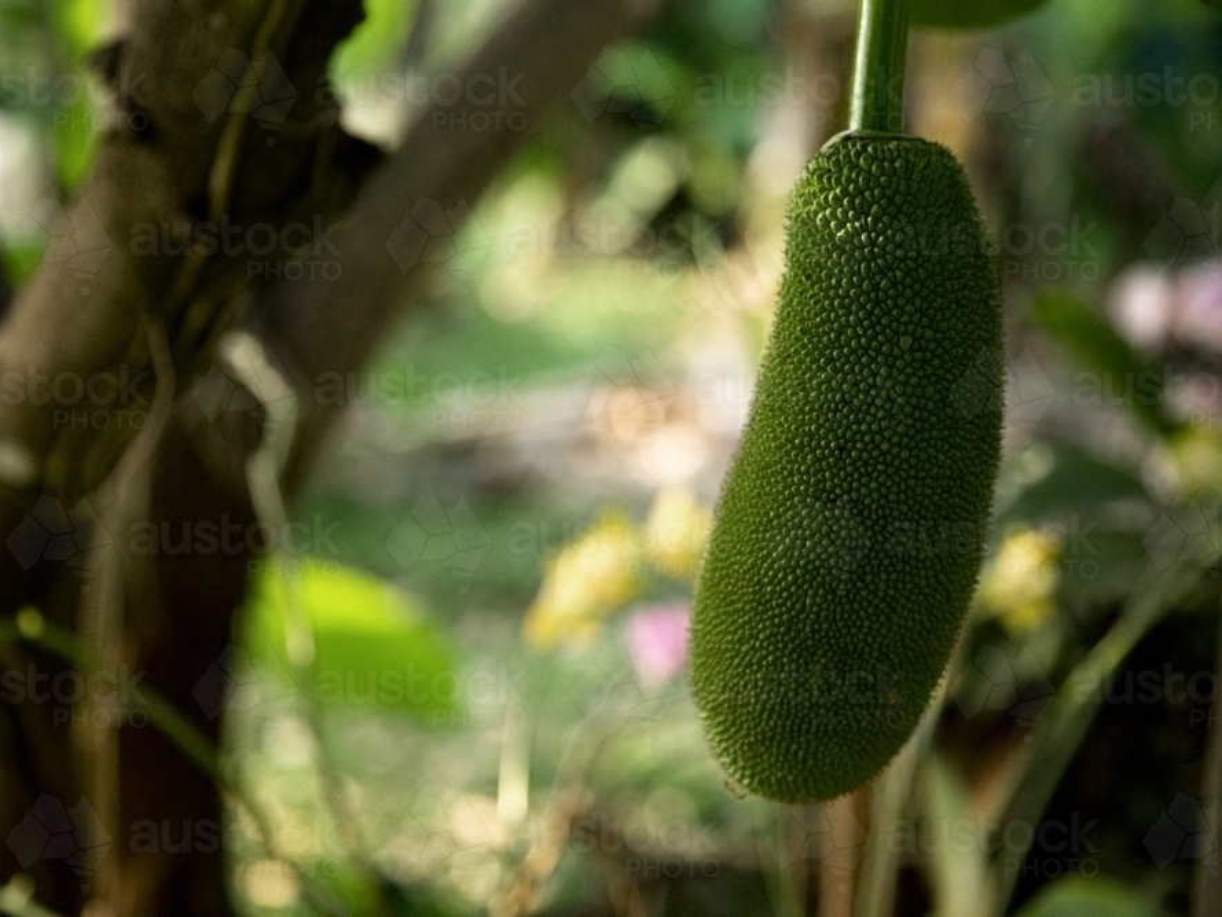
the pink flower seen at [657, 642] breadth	1.9 inches
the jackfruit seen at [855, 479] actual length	8.6 inches
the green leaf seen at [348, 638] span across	3.0 inches
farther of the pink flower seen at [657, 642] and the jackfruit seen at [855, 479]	The pink flower
